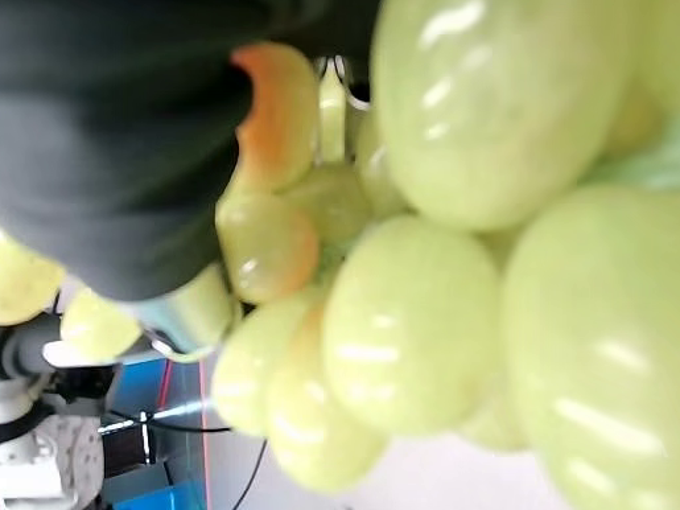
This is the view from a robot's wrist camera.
the point at 573,9 z distance from camera: 4.6 centimetres
viewer distance to the point at 301,420: 7.1 centimetres
point-to-point distance the point at 301,420–the point at 425,279: 3.4 centimetres
camera range to the point at 425,279: 5.9 centimetres
camera proximity the point at 186,198 vs the point at 333,200: The point at 186,198
